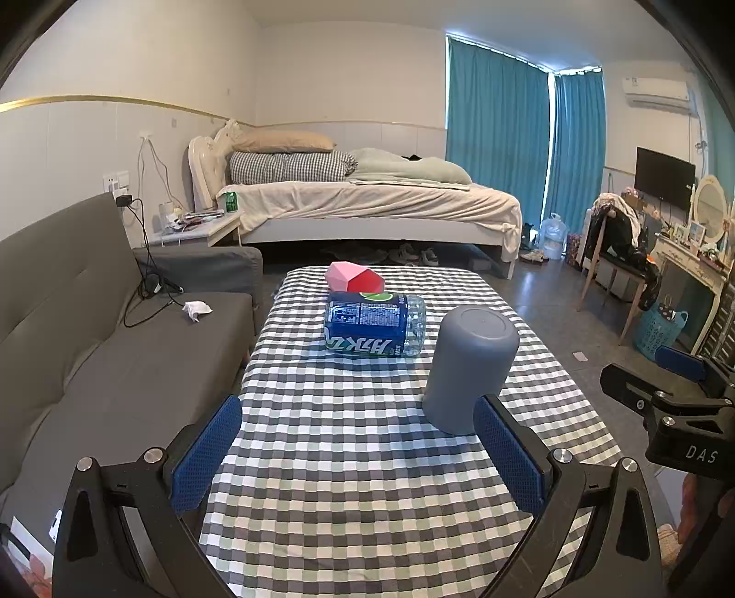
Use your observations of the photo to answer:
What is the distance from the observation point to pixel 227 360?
68.3cm

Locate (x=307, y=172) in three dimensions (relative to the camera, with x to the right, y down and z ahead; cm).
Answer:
(-31.2, -90.4, 161.3)

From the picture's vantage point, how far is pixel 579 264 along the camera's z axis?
84.98 inches

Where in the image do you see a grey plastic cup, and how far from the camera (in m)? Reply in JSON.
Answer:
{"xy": [468, 368], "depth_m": 0.201}

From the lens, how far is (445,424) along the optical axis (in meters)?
0.232

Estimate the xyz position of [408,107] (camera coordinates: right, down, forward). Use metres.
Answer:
(0.576, -2.330, 2.512)

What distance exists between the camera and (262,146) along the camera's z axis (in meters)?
1.602

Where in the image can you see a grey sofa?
(92, 345)

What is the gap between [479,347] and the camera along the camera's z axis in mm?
193

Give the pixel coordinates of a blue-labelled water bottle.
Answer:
[372, 329]

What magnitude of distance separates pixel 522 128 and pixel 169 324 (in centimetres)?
405.6

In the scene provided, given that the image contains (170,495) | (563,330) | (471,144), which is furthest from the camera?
(471,144)

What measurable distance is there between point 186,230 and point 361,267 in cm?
109.4

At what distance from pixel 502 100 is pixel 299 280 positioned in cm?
374.2

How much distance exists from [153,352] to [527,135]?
417.2cm

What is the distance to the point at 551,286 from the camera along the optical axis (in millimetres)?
1823

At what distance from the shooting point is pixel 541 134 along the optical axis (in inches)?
101.14

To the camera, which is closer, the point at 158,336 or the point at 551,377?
the point at 551,377

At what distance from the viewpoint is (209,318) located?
0.774 m

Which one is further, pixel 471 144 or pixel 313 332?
pixel 471 144

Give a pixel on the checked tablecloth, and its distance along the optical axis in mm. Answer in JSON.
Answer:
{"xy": [359, 482], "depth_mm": 193}
